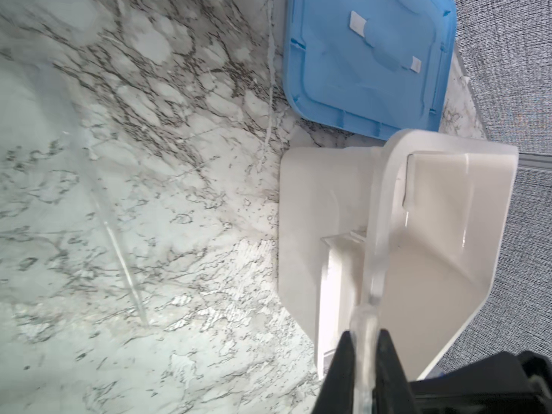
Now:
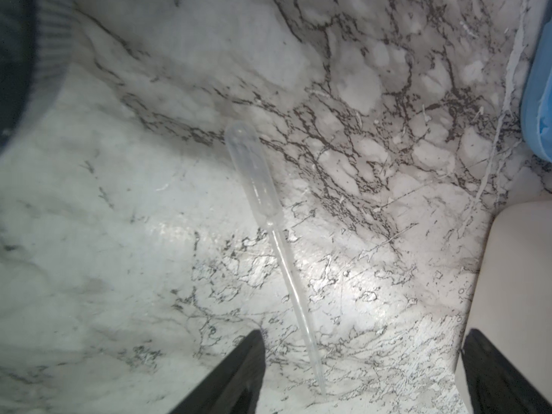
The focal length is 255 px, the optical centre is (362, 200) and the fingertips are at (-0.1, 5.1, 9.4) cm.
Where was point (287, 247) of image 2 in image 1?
[88, 164]
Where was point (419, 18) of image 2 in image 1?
[194, 9]
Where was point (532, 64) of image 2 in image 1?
[283, 57]
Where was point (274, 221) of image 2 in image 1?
[70, 138]
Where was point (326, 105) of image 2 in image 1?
[120, 50]
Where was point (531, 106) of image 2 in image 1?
[288, 83]
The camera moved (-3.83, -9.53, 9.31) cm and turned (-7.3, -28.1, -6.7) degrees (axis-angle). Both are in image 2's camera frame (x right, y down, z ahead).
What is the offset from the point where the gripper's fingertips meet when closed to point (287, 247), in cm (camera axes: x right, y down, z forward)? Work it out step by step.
In image 1: (88, 164)
Lens distortion: small
With the camera's turn undone = (88, 164) rotated by (7.3, 28.1, 6.7) degrees = (276, 127)
Disparity in y = 127 − 247 = -120 px
Pixels from centre = 127 − 200 = -73 px
Depth = (focal length × move down − pixels from centre × move ahead) / disparity = (255 × (-9.53) − (-73) × 9.31) / (-120) = (-2430.15 − (-679.63)) / (-120) = -1750.52 / (-120) = 14.6 cm
Right of the camera ≈ -4.3 cm
Down from the camera ≈ 2.5 cm
Offset = (right, down, depth) − fingertips = (-4.3, 2.5, 14.6) − (-0.1, 5.1, 9.4) = (-4.2, -2.6, 5.2) cm
Between the fingers? no
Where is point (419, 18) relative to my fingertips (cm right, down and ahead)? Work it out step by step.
In image 1: (194, 9)
Lens distortion: small
With the camera's turn undone = (194, 9) rotated by (7.3, 28.1, 6.7) degrees = (352, -21)
Disparity in x = 352 − 419 = -67 px
Pixels from centre = 352 − 362 = -10 px
Depth = (focal length × move right − pixels from centre × move ahead) / disparity = (255 × (-3.83) − (-10) × 9.31) / (-67) = (-976.65 − (-93.1)) / (-67) = -883.55 / (-67) = 13.2 cm
Right of the camera ≈ 2.9 cm
Down from the camera ≈ -8.8 cm
Offset = (right, down, depth) − fingertips = (2.9, -8.8, 13.2) − (-0.1, 5.1, 9.4) = (3.0, -13.9, 3.8) cm
Between the fingers? no
